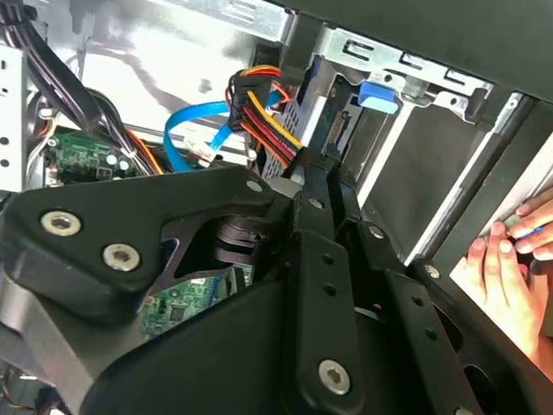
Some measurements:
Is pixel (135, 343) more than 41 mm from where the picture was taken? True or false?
True
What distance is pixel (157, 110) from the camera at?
Around 328 mm
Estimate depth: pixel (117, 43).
Around 294 mm
